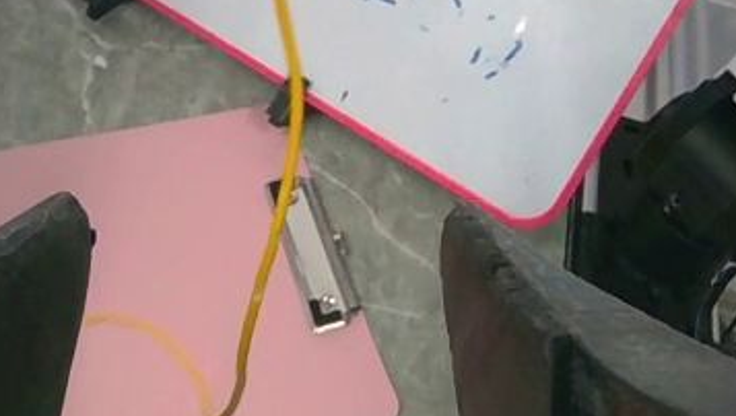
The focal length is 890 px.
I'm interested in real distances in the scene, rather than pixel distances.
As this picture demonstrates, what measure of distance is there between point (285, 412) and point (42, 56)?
27.9 centimetres

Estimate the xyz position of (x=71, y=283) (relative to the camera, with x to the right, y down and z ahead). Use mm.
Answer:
(-46, 12, 137)

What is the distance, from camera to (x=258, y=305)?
0.500 meters

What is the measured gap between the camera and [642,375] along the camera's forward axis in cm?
8.2

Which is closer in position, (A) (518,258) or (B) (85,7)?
(A) (518,258)

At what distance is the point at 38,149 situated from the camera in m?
0.525

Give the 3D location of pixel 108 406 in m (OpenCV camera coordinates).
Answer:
(-0.133, 0.100, 0.456)

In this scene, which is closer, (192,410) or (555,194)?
(192,410)

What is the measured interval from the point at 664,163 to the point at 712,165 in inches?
0.92

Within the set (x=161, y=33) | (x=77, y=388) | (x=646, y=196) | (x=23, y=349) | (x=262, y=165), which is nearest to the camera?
(x=23, y=349)

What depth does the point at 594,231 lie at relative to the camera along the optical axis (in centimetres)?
56.2

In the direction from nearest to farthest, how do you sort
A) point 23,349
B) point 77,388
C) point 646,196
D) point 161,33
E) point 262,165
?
point 23,349
point 77,388
point 646,196
point 262,165
point 161,33

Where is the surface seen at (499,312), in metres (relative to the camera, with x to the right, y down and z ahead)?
(0.016, 0.012, 0.110)

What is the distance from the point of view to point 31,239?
0.386ft

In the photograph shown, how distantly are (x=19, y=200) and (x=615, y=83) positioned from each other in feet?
1.121

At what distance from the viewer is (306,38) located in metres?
0.539

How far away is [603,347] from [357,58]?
1.489ft

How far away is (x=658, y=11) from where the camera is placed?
1.549 feet

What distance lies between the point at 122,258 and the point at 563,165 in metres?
0.252

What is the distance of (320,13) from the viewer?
1.749 feet

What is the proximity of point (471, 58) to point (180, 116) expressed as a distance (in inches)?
7.34

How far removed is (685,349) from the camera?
0.092m
